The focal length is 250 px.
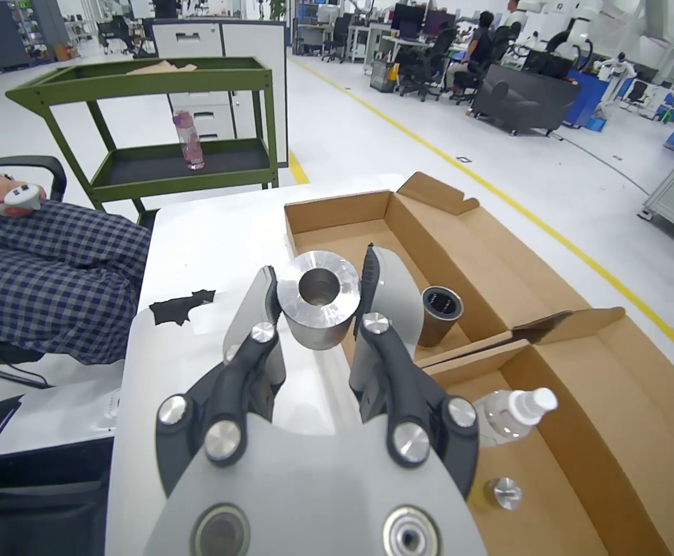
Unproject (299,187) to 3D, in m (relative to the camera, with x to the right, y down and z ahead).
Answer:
(-0.067, -0.198, 0.603)

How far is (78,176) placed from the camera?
75.1cm

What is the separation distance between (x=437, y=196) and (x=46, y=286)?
78.9cm

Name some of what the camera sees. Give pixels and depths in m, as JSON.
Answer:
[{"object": "round bore", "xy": [318, 316], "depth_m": 0.105}]

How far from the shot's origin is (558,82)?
2.530 metres

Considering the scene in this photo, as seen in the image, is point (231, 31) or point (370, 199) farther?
point (231, 31)

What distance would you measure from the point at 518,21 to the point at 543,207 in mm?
2721

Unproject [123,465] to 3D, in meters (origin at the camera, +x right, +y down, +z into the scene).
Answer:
(-0.154, 0.149, 0.179)

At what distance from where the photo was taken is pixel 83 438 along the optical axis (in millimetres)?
445

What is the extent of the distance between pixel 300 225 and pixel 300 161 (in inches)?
67.99

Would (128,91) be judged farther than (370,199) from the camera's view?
Yes

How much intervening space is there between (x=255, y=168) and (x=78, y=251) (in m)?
0.686

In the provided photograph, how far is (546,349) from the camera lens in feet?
0.906

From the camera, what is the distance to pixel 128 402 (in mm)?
207

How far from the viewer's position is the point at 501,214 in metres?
1.646

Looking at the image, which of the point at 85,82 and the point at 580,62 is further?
the point at 580,62

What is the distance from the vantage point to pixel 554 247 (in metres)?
1.448

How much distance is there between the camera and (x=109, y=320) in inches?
19.52
